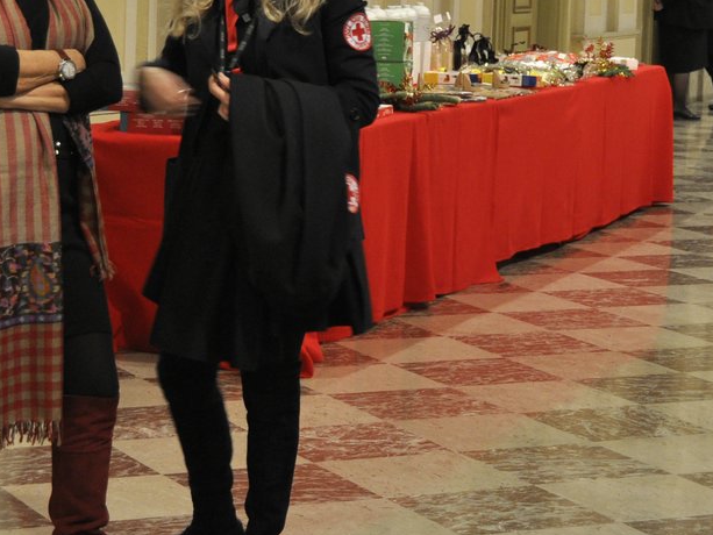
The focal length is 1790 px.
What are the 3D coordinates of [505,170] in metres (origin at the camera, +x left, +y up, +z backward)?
(-0.64, 0.42, -7.63)

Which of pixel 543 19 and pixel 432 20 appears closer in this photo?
pixel 432 20

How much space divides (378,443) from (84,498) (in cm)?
165

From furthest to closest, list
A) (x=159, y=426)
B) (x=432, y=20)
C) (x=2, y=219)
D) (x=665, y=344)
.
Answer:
1. (x=432, y=20)
2. (x=665, y=344)
3. (x=159, y=426)
4. (x=2, y=219)

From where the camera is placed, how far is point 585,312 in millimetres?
6953

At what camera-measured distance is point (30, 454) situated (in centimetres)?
480

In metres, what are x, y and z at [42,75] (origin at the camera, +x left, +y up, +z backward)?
(0.58, 0.36, -3.34)

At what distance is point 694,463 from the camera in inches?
192

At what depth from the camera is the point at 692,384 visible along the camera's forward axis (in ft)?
19.0

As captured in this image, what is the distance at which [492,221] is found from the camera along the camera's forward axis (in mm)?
7521

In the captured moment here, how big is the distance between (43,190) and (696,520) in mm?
1885

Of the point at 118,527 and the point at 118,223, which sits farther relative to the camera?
the point at 118,223

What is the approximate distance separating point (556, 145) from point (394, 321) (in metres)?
1.90

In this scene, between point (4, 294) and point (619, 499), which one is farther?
point (619, 499)

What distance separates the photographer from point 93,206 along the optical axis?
3.48 meters

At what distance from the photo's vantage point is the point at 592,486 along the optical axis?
4634 millimetres

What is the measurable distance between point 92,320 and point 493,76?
4.87 meters

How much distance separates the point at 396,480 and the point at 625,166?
5.00 metres

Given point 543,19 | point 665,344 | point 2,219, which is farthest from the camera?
point 543,19

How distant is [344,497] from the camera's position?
449cm

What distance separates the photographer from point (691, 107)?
1591 cm

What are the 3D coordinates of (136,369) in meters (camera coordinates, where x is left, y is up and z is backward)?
(0.69, -0.32, -5.73)

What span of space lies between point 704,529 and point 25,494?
1.65 metres
